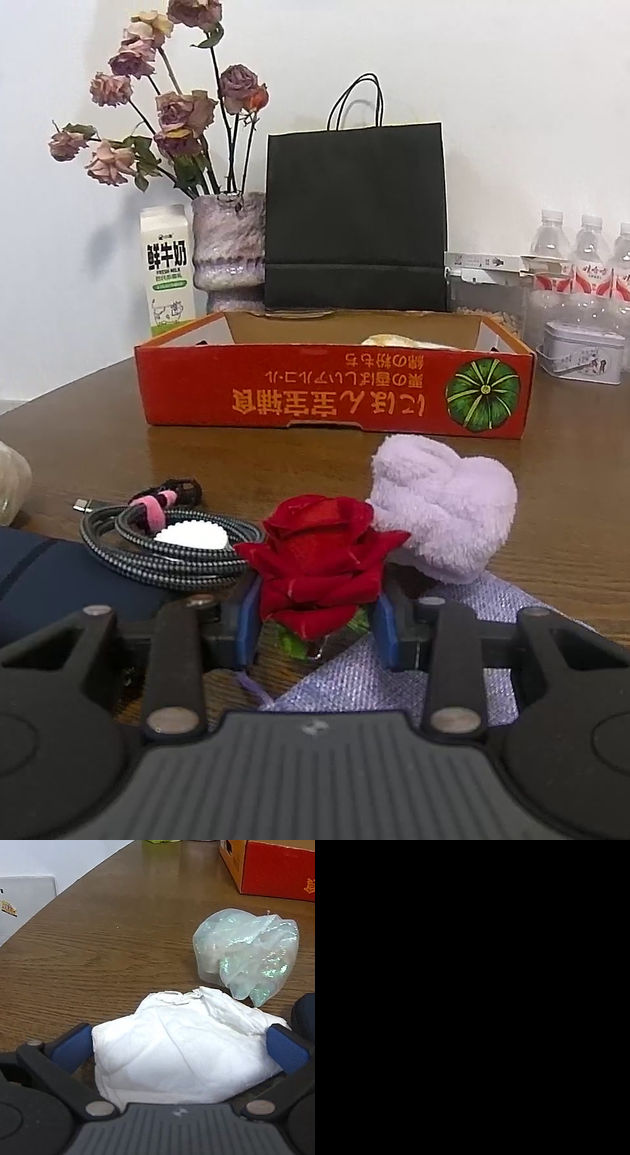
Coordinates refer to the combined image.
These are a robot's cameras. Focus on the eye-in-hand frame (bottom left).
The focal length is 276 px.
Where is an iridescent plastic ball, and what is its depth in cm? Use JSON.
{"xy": [247, 955], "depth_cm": 15.6}
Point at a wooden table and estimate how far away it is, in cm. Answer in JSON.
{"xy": [94, 936], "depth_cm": 25.1}
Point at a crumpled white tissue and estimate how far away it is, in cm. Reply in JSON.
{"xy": [183, 1047], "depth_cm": 13.1}
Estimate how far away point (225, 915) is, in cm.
17.9
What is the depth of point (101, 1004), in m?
0.181
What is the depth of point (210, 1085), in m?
0.122
